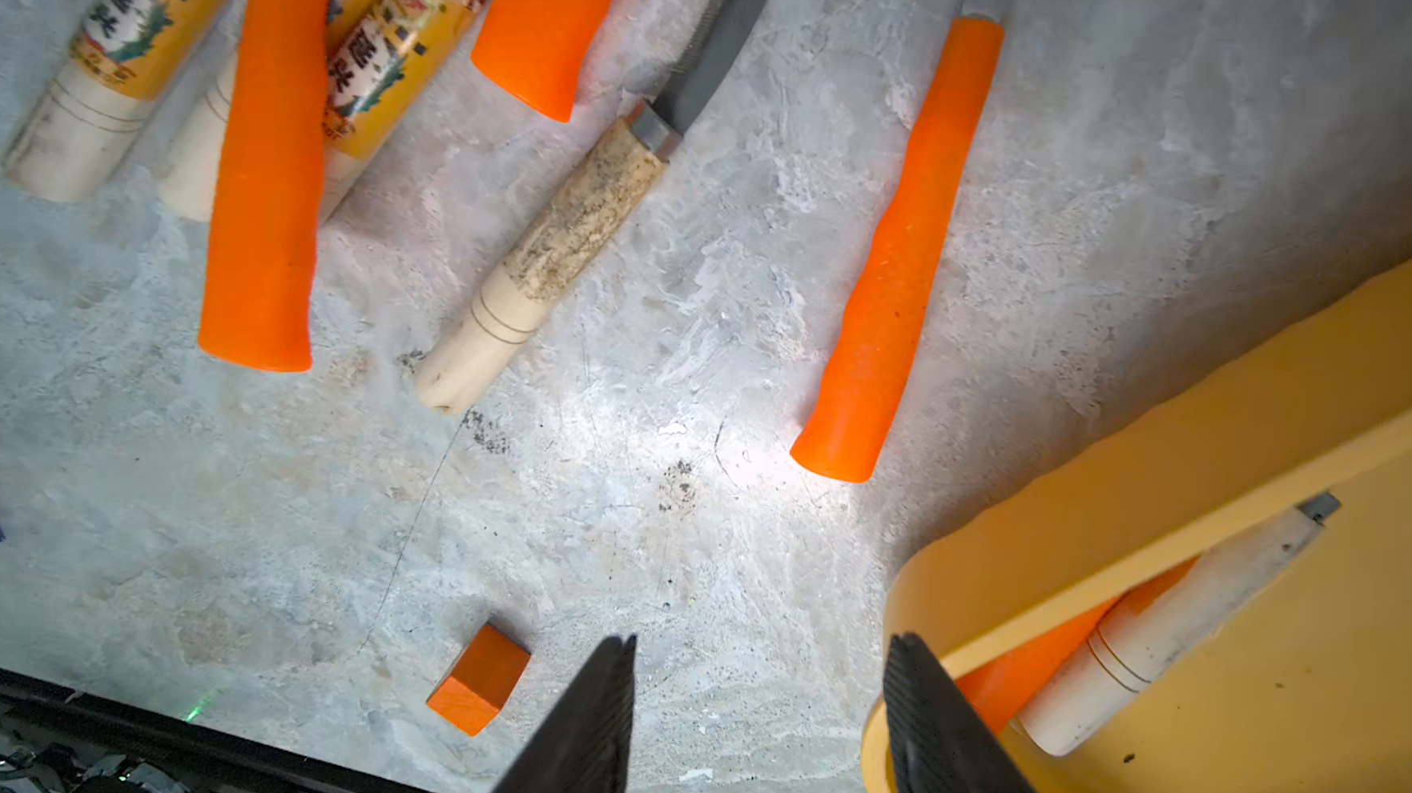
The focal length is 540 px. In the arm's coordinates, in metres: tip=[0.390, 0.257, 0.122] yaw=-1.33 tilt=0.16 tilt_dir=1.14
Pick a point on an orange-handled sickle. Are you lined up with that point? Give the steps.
Orange-handled sickle: at (839, 445)
Going straight down, the gripper lands at: (792, 380)
Offset right in the image ≈ 0.018 m
Offset up in the image ≈ -0.014 m
Image right, in the arm's axes = (cos(yaw), sin(yaw)) = (cos(-1.33), sin(-1.33)) = (0.238, -0.971)
Image up, in the arm's axes = (-sin(yaw), cos(yaw)) = (0.971, 0.238)
Move = offset right * image right + offset up * image up = 0.018 * (0.238, -0.971) + (-0.014) * (0.971, 0.238) = (-0.009, -0.021) m
Target = tip + move = (0.390, 0.257) + (-0.009, -0.021) = (0.381, 0.236) m
Length of the move = sqrt((-0.009)^2 + (-0.021)^2) = 0.023 m
Lined up (within 0.02 m)? 0.023 >= 0.02, so no
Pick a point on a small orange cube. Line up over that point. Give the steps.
Small orange cube: at (476, 688)
Going straight down, the gripper lands at: (792, 380)
Offset right in the image ≈ -0.143 m
Offset up in the image ≈ -0.147 m
Image right, in the arm's axes = (cos(yaw), sin(yaw)) = (cos(-1.33), sin(-1.33)) = (0.238, -0.971)
Image up, in the arm's axes = (-sin(yaw), cos(yaw)) = (0.971, 0.238)
Move = offset right * image right + offset up * image up = -0.143 * (0.238, -0.971) + (-0.147) * (0.971, 0.238) = (-0.177, 0.104) m
Target = tip + move = (0.390, 0.257) + (-0.177, 0.104) = (0.213, 0.361) m
Length of the move = sqrt((-0.177)^2 + 0.104^2) = 0.205 m
Lined up before the move (within 0.02 m)? 0.205 >= 0.02, so no
